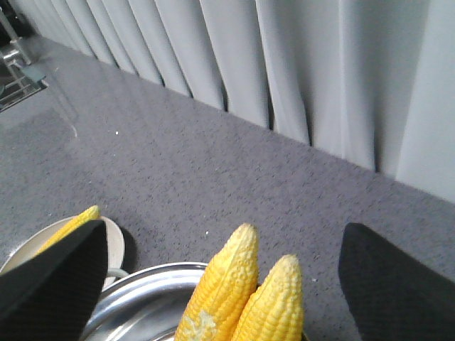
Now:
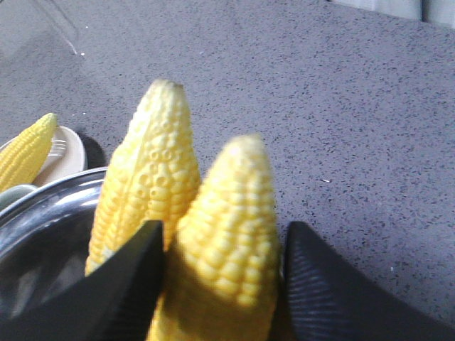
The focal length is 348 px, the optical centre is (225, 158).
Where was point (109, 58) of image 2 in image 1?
[138, 162]
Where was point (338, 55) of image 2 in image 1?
[319, 187]
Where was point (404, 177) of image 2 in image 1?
hidden
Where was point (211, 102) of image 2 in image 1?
[225, 209]
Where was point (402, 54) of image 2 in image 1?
[363, 193]
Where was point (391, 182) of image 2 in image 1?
hidden
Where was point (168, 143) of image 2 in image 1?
[247, 256]
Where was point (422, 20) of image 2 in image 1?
[376, 171]
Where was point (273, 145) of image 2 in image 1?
[273, 249]
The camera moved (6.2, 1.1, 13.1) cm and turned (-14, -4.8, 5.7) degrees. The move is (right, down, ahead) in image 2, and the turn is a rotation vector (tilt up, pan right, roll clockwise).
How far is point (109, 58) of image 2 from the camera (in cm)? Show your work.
Match in image 1: (138, 162)
Lens distortion: small
Corrected for the turn = (138, 162) rotated by (14, 4.8, -5.7) degrees = (163, 84)
Shift in x = 163 - 109 = 54 px
Pixels from centre = 163 - 225 = -62 px
Depth = (focal length · move right - pixels from centre · move ahead) / shift = (348 · 6.2 - (-62) · 13.1) / 54 = (2157.6 - (-812.2)) / 54 = 2969.8 / 54 = 55.0 cm
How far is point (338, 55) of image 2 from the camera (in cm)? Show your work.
Match in image 1: (319, 187)
Lens distortion: small
Corrected for the turn = (319, 187) rotated by (14, 4.8, -5.7) degrees = (351, 90)
Shift in y = 90 - 55 = 35 px
Pixels from centre = 90 - 158 = -68 px
Depth = (focal length · move down - pixels from centre · move ahead) / shift = (348 · 1.1 - (-68) · 13.1) / 35 = (382.8 - (-890.8)) / 35 = 1273.6 / 35 = 36.4 cm
